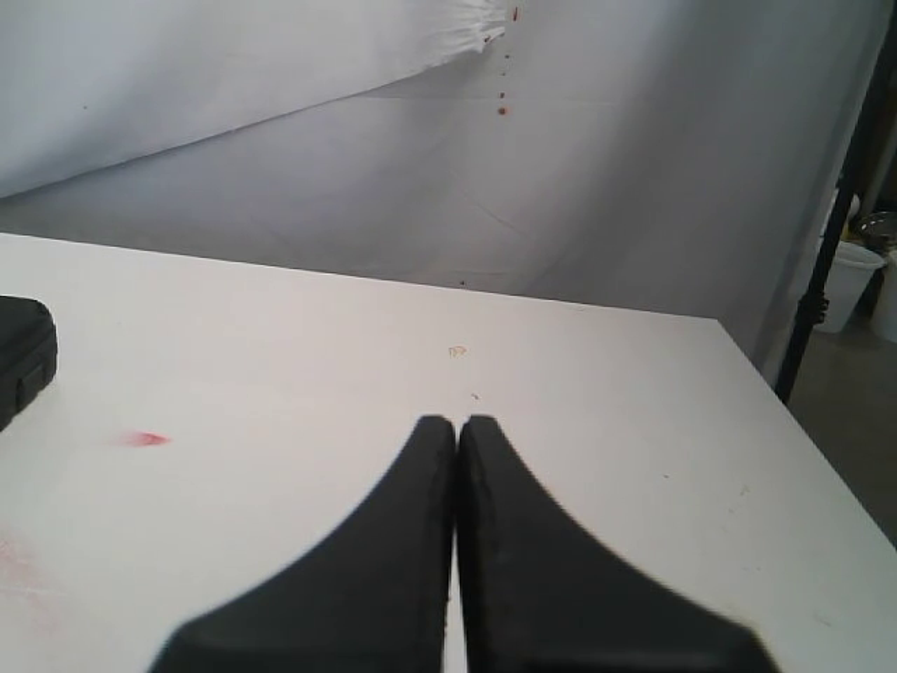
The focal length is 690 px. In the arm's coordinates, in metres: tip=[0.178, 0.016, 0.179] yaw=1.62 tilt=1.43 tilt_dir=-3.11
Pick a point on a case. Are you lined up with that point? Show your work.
Case: pixel (23, 351)
Where the gripper would land, going straight down: below the image
Offset right in the image ≈ -0.244 m
Offset up in the image ≈ 0.286 m
Image right, in the arm's axes = (cos(yaw), sin(yaw)) = (cos(1.62), sin(1.62)) = (-0.049, 0.999)
Image up, in the arm's axes = (-sin(yaw), cos(yaw)) = (-0.999, -0.049)
Move = offset right × image right + offset up × image up = -0.244 × (-0.049, 0.999) + 0.286 × (-0.999, -0.049) = (-0.274, -0.258) m
Target = tip + move = (0.178, 0.016) + (-0.274, -0.258) = (-0.096, -0.242) m
Length of the move = √((-0.274)² + (-0.258)²) = 0.376 m
Lined up (within 0.02 m)? 0.376 ≥ 0.02, so no
